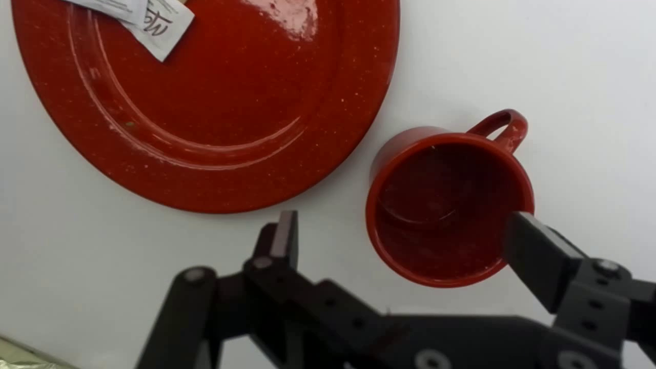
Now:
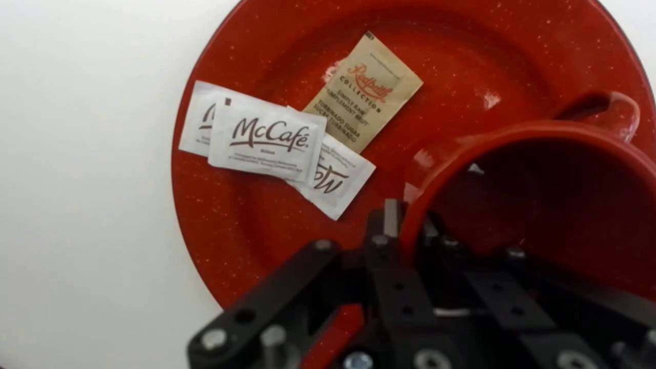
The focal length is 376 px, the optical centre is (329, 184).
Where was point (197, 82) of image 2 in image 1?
out of view
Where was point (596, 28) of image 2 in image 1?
out of view
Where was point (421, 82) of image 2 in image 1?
out of view
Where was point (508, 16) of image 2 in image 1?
out of view
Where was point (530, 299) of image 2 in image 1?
on the gripper
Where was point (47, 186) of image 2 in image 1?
out of view
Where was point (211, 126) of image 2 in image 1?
out of view
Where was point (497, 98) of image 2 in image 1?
out of view
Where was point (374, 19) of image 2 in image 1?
out of view
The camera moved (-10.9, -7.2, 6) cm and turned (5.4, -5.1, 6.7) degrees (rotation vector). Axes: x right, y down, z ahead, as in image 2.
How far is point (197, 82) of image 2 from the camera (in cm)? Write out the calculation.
Same point in image 1: out of view, so can't triangulate
Depth ~ 20.6 cm
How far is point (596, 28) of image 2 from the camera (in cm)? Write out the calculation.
Same point in image 1: out of view, so can't triangulate
Depth ~ 19.1 cm
